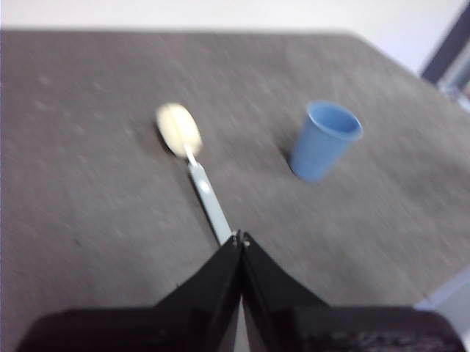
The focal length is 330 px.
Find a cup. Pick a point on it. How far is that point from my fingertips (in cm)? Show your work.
Where the fingertips would meet: at (243, 256), depth ≈ 12.3 cm
Cup: at (320, 148), depth ≈ 46.9 cm
Ahead = object depth - fingertip depth = 46.9 - 12.3 = 34.6 cm
Right of the fingertips ≈ 11.2 cm
Down from the fingertips ≈ -6.9 cm
Total distance = √(ahead² + right² + down²) = √(34.6² + 11.2² + (-6.9)²) = 37.0 cm
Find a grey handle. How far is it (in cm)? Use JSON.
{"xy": [208, 197], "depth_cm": 44.2}
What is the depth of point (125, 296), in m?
0.342
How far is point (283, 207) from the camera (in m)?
0.483
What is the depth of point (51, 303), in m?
0.320
